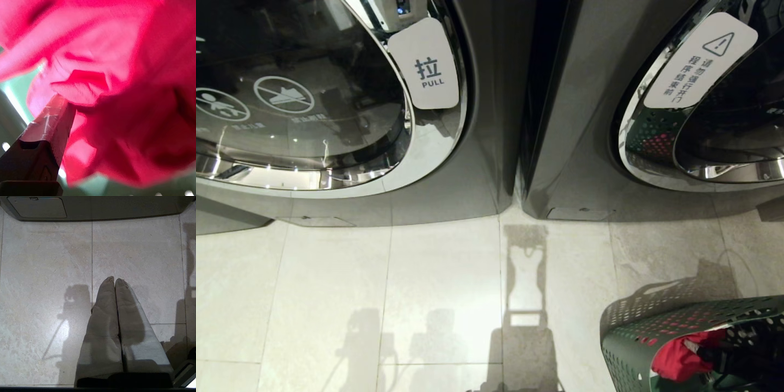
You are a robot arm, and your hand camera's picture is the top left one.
[INFO] the spot at (4, 106) z-depth: 10.8 inches
[INFO] estimated depth of the spot at (20, 114): 11.1 inches
[INFO] camera range to the spot at (5, 131): 11.0 inches
[INFO] range to the spot at (14, 93): 10.8 inches
[INFO] real distance the spot at (4, 106) to the spot at (20, 114): 0.9 inches
